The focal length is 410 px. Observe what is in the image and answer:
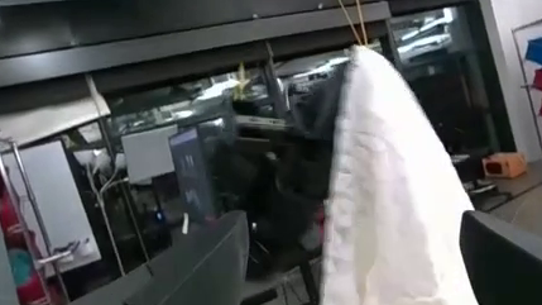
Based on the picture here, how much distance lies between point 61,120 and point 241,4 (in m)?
1.805

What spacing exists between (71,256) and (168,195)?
1.063 metres

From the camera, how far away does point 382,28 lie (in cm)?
419.4

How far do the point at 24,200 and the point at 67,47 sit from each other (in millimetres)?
1467

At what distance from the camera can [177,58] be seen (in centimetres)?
372.9

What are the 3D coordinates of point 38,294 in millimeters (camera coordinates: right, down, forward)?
(-1165, 718, 2218)

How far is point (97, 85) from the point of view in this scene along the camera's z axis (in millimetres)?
3569

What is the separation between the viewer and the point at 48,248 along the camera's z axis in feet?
8.440

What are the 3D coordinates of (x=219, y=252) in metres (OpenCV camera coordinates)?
(-0.010, 0.020, 0.084)

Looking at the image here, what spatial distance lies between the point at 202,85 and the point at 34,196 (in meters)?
1.692

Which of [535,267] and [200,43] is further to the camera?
[200,43]

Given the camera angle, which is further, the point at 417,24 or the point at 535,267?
the point at 417,24

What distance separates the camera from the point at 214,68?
3.848m

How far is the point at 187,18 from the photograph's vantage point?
3.691m

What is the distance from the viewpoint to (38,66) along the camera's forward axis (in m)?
3.383

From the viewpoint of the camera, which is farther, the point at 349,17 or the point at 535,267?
the point at 349,17

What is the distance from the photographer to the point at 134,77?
11.934 feet

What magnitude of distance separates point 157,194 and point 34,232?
3.956 ft

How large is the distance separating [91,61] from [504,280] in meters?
3.789

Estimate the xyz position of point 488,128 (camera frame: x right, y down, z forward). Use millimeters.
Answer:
(2617, -291, 4673)

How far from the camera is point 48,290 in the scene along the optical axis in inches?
90.93
